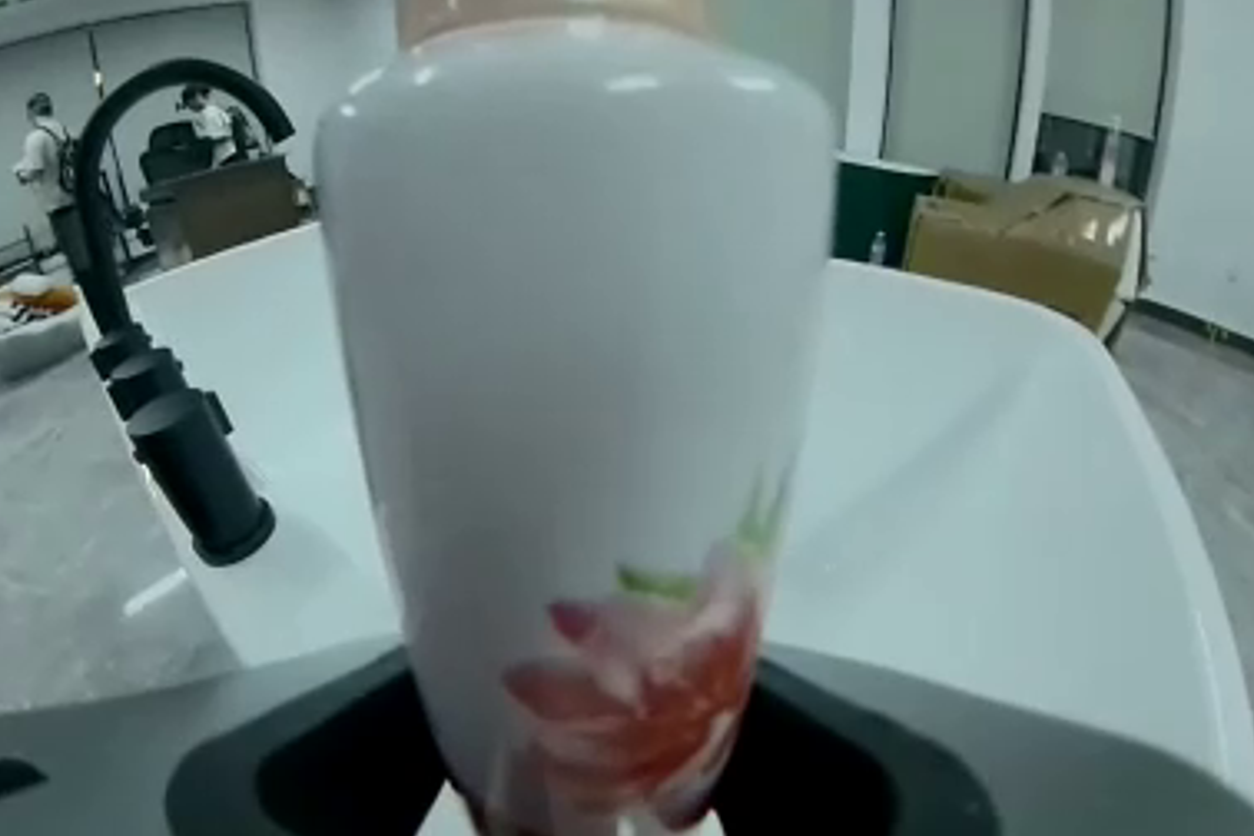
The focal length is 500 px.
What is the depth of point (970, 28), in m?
2.23
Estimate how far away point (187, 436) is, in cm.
20.9
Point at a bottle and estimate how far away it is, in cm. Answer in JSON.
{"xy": [575, 207], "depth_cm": 5.4}
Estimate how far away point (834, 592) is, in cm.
67.8
